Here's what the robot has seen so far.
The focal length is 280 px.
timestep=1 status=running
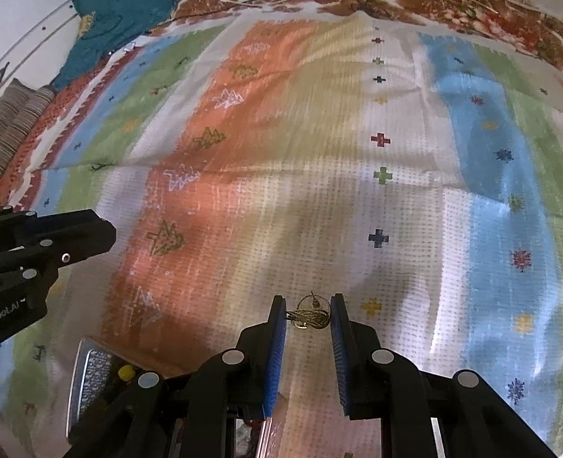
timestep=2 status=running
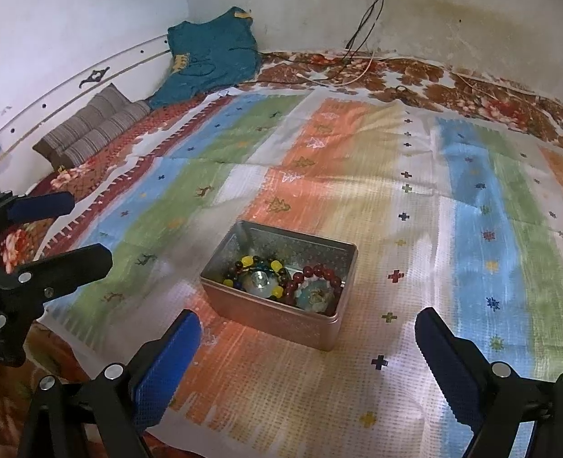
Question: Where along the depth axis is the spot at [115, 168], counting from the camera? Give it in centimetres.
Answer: 59.4 centimetres.

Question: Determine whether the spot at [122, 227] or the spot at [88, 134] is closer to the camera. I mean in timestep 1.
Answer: the spot at [122, 227]

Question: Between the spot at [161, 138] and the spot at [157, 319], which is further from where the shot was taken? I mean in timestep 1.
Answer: The spot at [161, 138] sits farther back.

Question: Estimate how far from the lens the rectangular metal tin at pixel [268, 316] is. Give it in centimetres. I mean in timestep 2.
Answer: About 25.4 centimetres from the camera.

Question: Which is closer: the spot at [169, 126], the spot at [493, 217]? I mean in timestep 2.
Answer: The spot at [493, 217] is in front.

